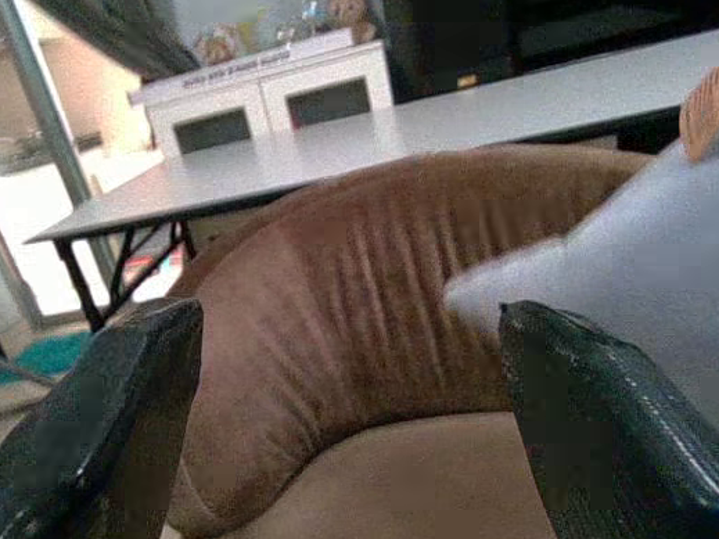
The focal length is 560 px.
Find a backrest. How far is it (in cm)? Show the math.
Position in the image: (331, 338)
Edge pixels: (338, 181), (440, 415)
Apparent size = sqrt((440 - 338)**2 + (415 - 181)**2) = 255 px
True size ~ 37.4 cm
Distance = focal length * true size / apparent size = 560 * 37.4 / 255 = 82.1 cm
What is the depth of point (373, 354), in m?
0.793
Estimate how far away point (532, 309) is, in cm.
9.8
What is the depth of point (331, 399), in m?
0.798
